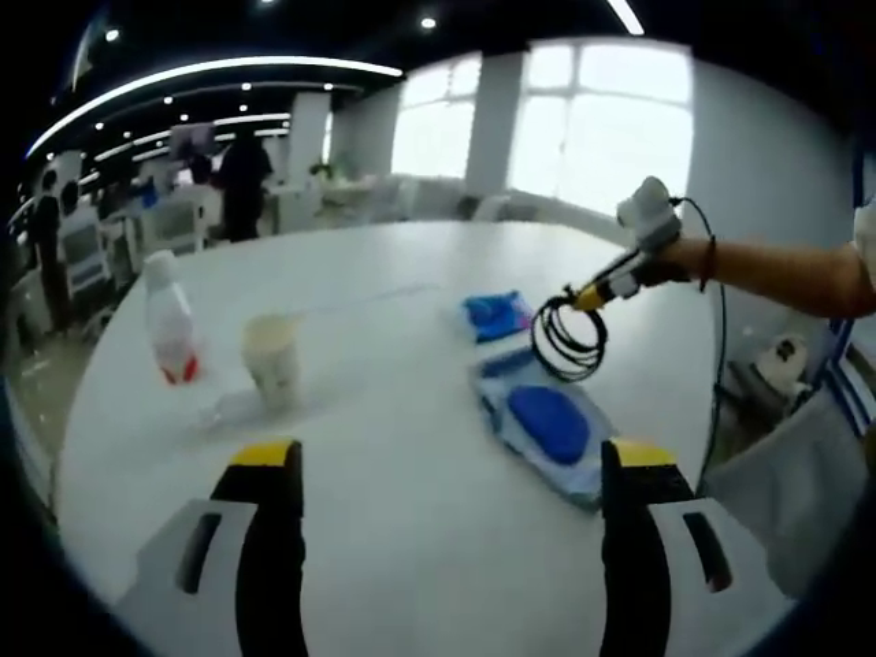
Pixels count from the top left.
| estimated 3D distance, the paper cup near (268, 334) to the small blue packet near (497, 315) | 34.1 cm |
| the small blue packet near (497, 315) aperture needed | 6.8 cm |
| the paper cup observed depth | 25.3 cm |
